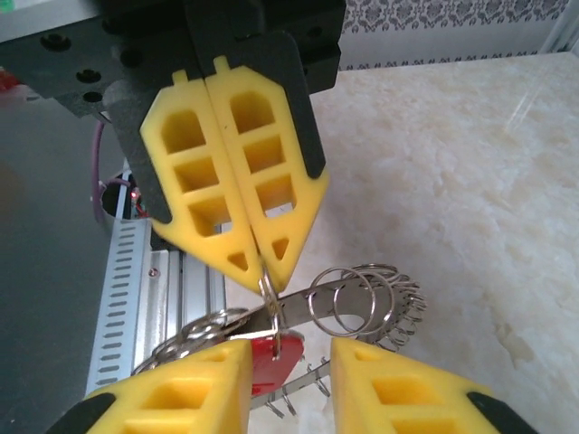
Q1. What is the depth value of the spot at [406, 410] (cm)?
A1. Its depth is about 5.9 centimeters.

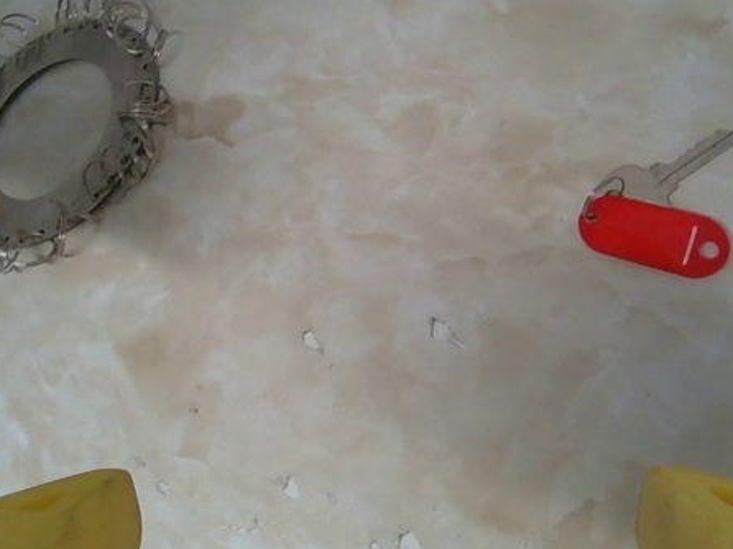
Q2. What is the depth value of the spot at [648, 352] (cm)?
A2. Its depth is about 20.8 centimeters.

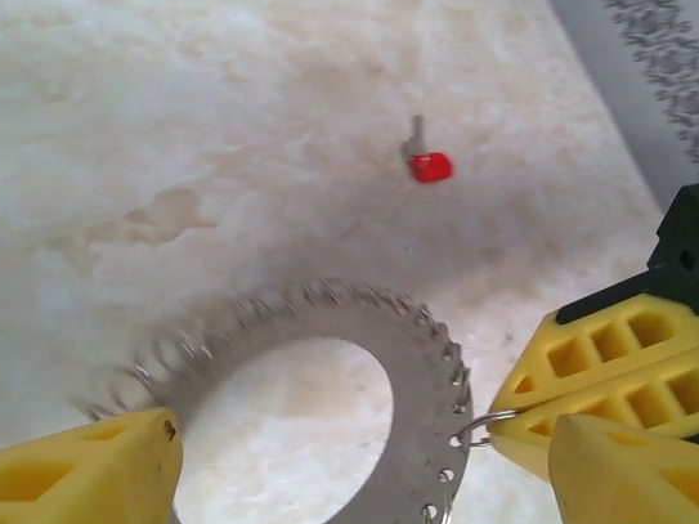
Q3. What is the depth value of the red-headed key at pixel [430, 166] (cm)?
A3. Its depth is about 37.9 centimeters.

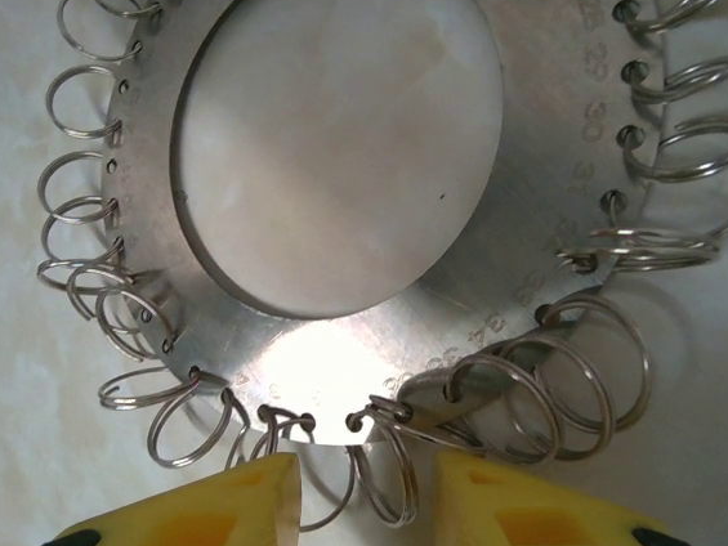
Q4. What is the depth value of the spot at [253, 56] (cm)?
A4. Its depth is about 12.9 centimeters.

